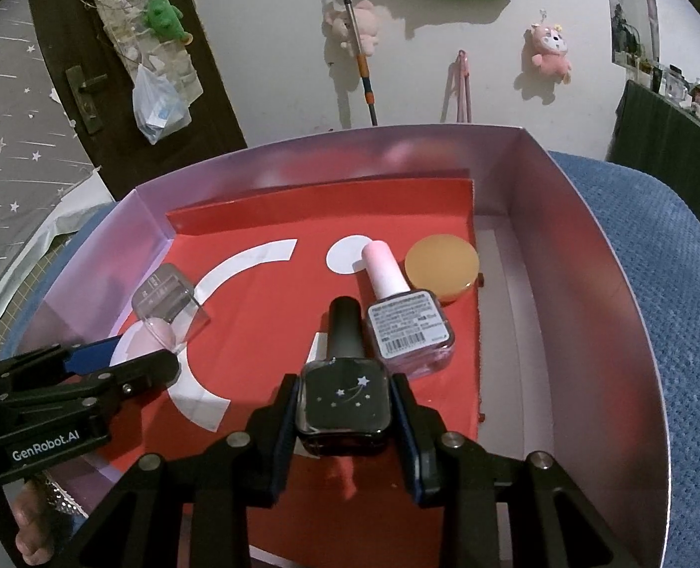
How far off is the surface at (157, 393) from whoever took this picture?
Roughly 14.9 cm.

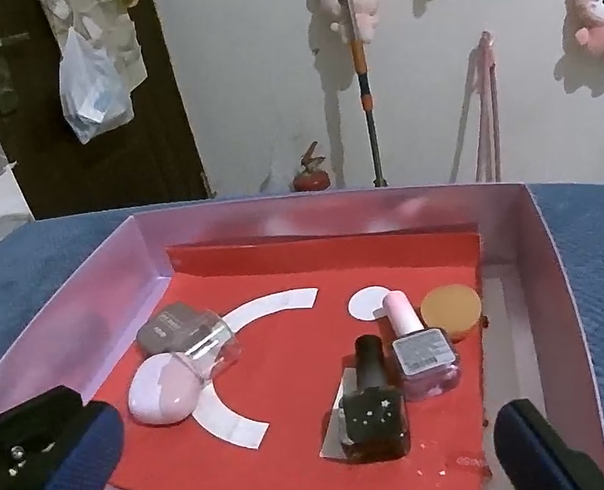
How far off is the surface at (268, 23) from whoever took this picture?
Roughly 134.2 cm.

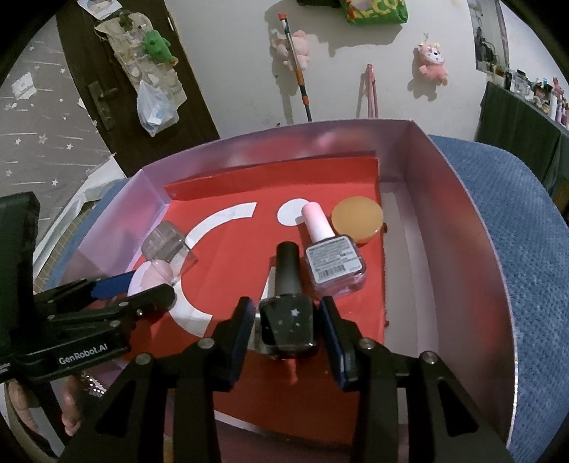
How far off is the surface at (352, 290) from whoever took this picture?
Roughly 13.2 cm.

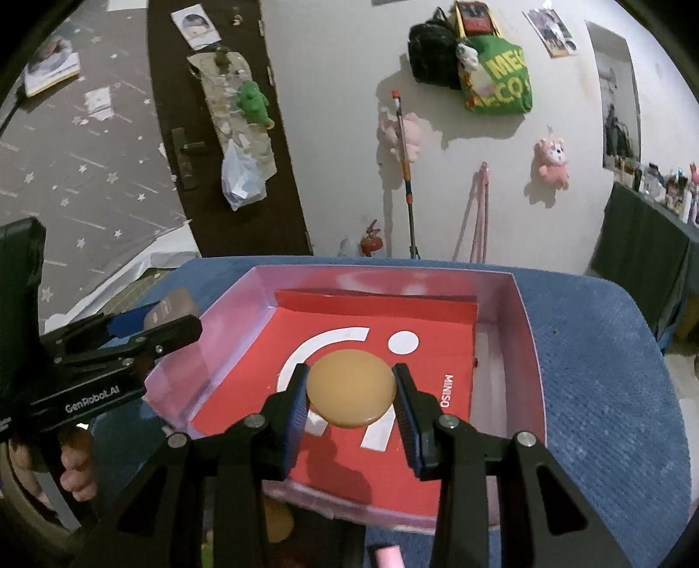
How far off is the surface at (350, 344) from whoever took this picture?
Roughly 29.2 cm.

